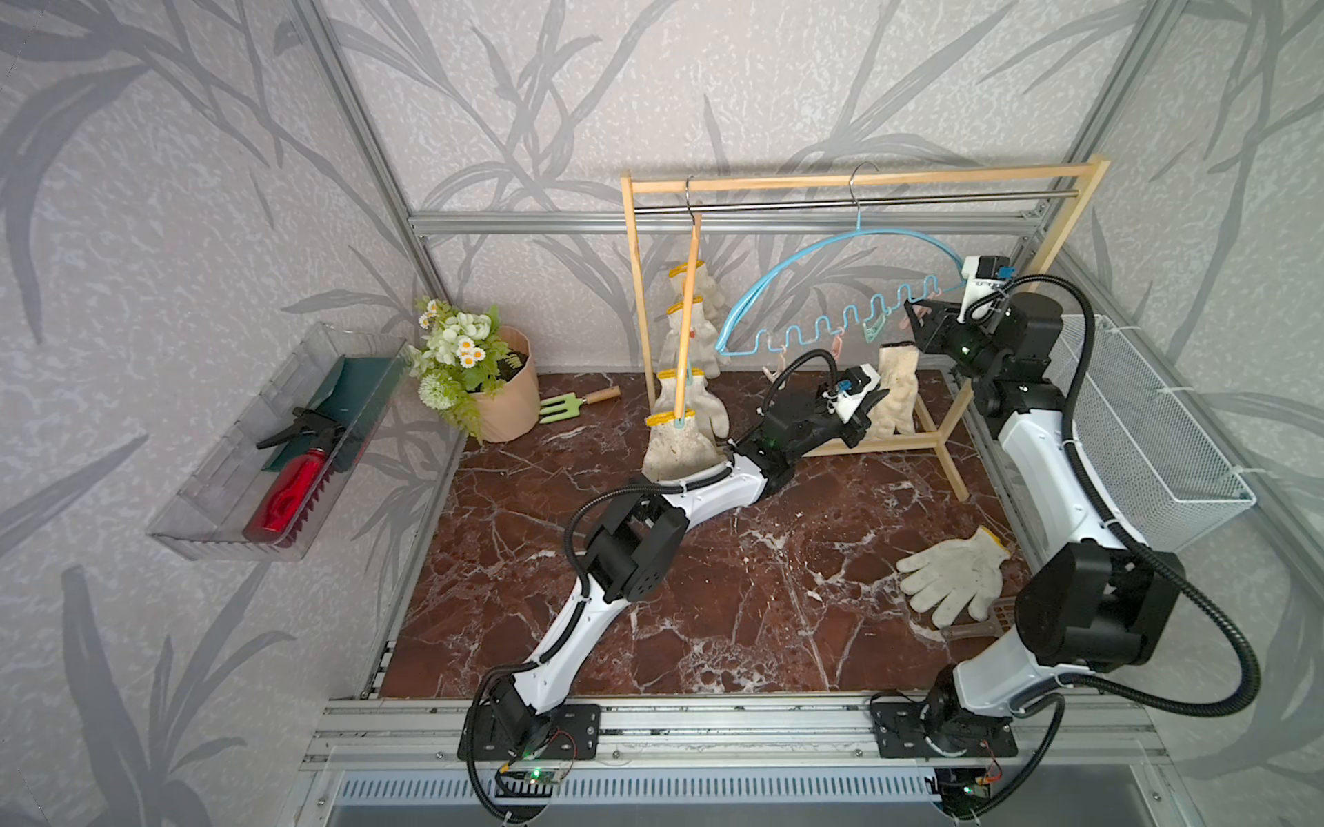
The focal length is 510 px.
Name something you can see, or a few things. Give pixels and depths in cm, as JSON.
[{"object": "white glove", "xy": [706, 289], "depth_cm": 95.8}, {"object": "green garden fork", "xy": [567, 406], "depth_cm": 116.2}, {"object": "green trowel scoop", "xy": [337, 427], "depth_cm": 67.6}, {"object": "red spray bottle", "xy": [275, 519], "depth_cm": 56.7}, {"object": "potted white flower plant", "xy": [480, 371], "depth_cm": 88.7}, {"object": "white glove", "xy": [945, 575], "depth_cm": 90.7}]
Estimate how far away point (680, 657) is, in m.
0.822
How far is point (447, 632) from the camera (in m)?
0.847
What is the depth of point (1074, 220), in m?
0.685
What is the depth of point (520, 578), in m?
0.907
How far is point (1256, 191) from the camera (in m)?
0.619
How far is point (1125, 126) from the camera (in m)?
0.797
